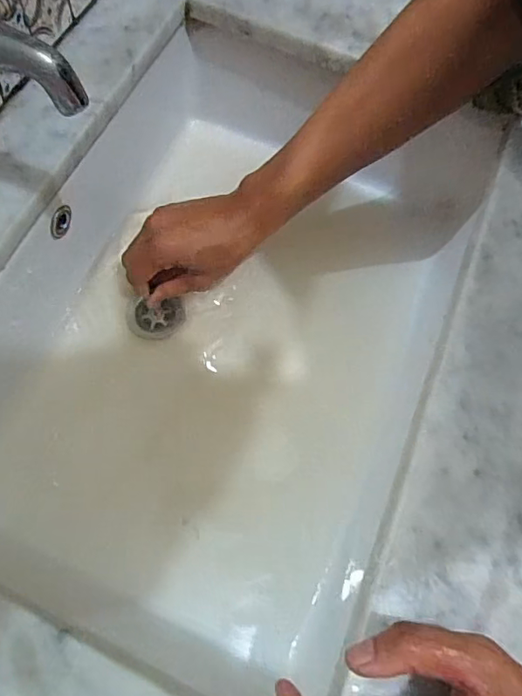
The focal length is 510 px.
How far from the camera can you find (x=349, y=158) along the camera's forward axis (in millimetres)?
397

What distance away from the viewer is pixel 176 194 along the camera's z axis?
0.55 metres

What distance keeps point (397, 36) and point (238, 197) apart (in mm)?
165

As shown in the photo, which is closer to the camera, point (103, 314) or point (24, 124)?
point (24, 124)

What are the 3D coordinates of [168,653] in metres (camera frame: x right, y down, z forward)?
(-0.066, 0.208, 0.358)

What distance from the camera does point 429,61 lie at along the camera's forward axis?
0.35 metres

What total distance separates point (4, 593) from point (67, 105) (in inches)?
10.06

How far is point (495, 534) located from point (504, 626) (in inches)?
1.74

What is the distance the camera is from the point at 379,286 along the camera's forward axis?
48.2 centimetres

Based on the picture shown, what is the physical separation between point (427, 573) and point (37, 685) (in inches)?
8.05

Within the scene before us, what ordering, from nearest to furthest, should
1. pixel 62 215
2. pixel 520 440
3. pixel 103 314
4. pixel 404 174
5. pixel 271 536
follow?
pixel 520 440 < pixel 62 215 < pixel 271 536 < pixel 103 314 < pixel 404 174

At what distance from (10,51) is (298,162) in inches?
9.09

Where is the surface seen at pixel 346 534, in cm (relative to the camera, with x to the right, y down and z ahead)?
(6.4, 14.3, 41.7)

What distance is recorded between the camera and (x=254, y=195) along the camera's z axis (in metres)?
0.42

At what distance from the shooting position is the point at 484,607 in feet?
0.95

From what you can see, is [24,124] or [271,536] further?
[271,536]

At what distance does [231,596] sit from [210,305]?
9.52 inches

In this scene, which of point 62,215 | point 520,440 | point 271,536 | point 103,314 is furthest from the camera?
point 103,314

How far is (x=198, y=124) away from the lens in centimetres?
52.2

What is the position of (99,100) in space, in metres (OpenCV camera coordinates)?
(-0.122, -0.188, 0.359)

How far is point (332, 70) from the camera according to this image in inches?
17.11

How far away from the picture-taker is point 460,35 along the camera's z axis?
1.095 feet

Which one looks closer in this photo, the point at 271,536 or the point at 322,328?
the point at 271,536
